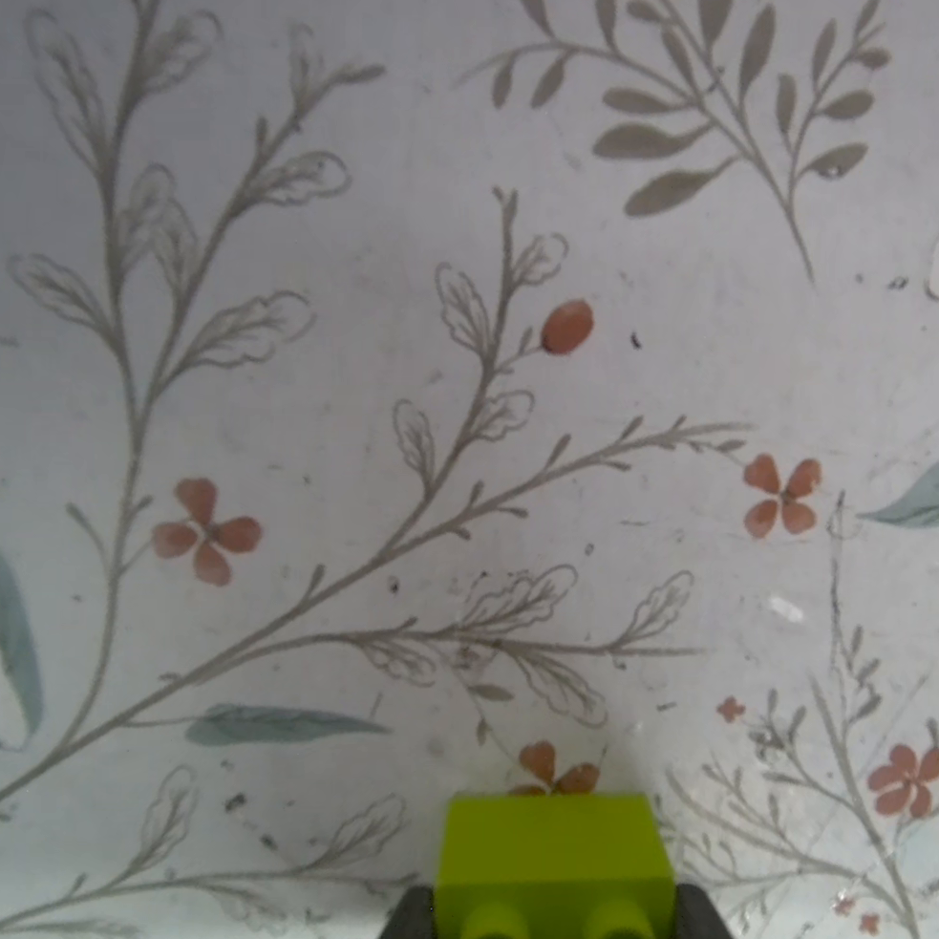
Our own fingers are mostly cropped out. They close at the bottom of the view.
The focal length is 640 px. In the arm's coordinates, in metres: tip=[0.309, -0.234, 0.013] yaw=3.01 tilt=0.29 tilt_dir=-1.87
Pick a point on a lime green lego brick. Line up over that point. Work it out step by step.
Lime green lego brick: at (551, 844)
Where the gripper would land: (562, 916)
Gap right in the image ≈ -0.002 m
Gap up in the image ≈ 0.015 m
Image right, in the arm's axes = (cos(yaw), sin(yaw)) = (cos(3.01), sin(3.01)) = (-0.991, 0.131)
Image up, in the arm's axes = (-sin(yaw), cos(yaw)) = (-0.131, -0.991)
Move = gap right * image right + gap up * image up = -0.002 * (-0.991, 0.131) + 0.015 * (-0.131, -0.991) = (0.000, -0.015) m
Target = tip + move = (0.309, -0.234) + (0.000, -0.015) = (0.309, -0.249) m
Distance to move = sqrt(0.000^2 + (-0.015)^2) = 0.015 m
Already lined up (within 0.02 m)? 0.015 < 0.02, so yes
